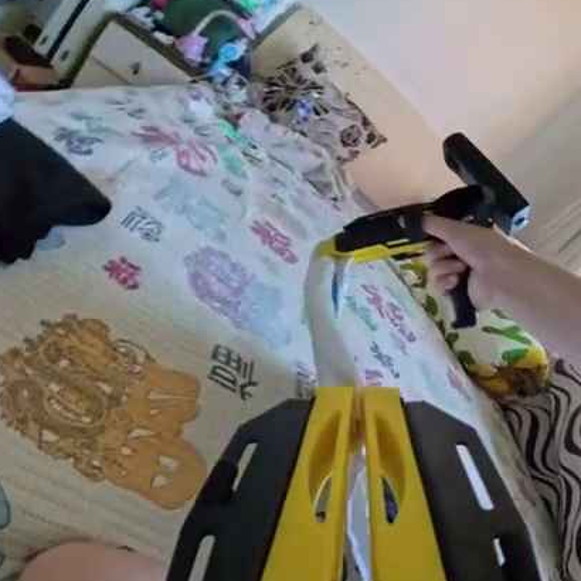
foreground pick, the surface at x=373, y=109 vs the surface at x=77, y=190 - the surface at x=77, y=190
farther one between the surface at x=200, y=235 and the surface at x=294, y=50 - the surface at x=294, y=50
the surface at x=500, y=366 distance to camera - 143 centimetres
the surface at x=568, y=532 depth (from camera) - 79 centimetres
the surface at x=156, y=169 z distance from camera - 82 centimetres
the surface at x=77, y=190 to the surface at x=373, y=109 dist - 227 centimetres
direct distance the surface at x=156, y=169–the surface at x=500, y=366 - 139 centimetres
